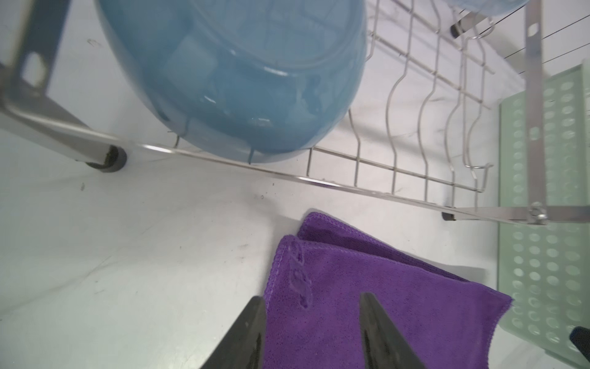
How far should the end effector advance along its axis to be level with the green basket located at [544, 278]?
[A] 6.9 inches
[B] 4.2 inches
[B]
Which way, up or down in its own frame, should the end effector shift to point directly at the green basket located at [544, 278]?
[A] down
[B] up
[A]
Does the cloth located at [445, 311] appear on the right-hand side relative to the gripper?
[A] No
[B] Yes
[B]
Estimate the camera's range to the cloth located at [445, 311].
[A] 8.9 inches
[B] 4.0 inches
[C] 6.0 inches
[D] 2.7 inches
[A]
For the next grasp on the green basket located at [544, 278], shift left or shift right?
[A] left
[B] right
[B]
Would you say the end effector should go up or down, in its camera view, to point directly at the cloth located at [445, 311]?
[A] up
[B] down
[B]
